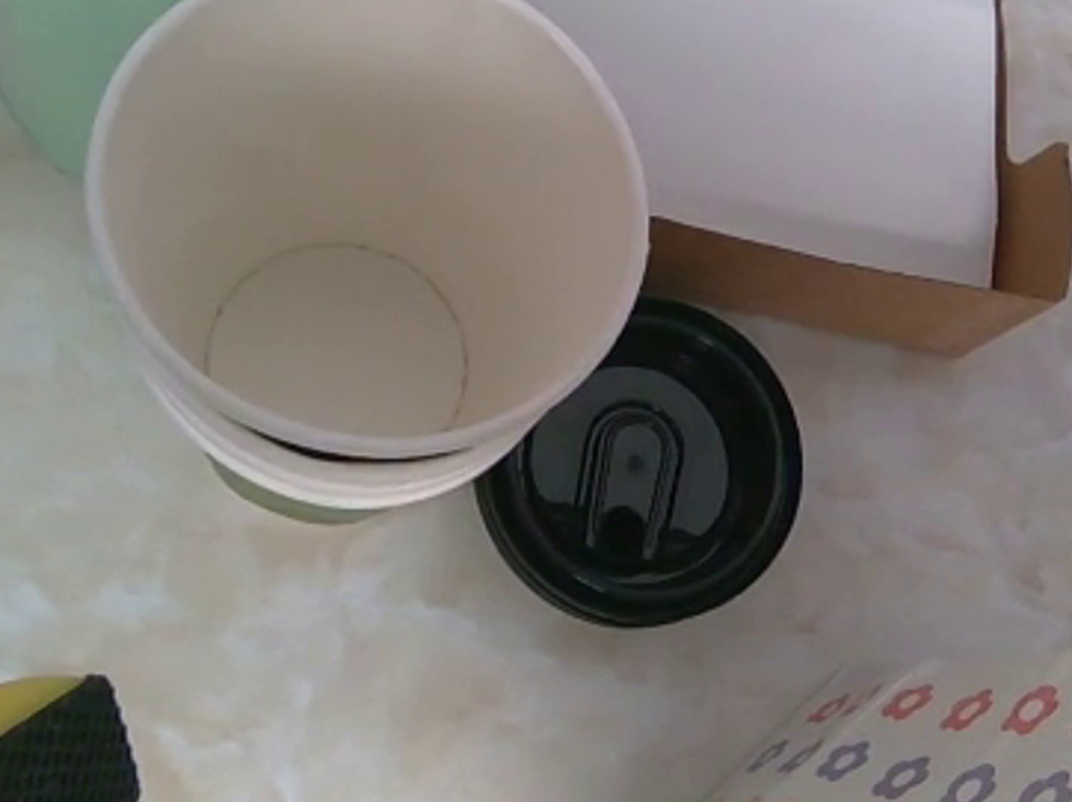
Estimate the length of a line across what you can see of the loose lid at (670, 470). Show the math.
True size ≈ 9.0 cm
Edges: (552, 602), (765, 365)
Apparent size = √((765 − 552)² + (602 − 365)²) = 319 px
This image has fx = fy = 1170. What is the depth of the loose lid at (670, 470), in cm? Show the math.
Depth = focal length × true size / apparent size = 1170 × 9.0 / 319 = 33.0 cm
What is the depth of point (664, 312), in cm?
33.3
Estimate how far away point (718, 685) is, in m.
0.342
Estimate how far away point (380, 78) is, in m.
0.223
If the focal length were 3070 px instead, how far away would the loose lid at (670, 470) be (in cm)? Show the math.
Depth = focal length × true size / apparent size = 3070 × 9.0 / 319 = 86.6 cm
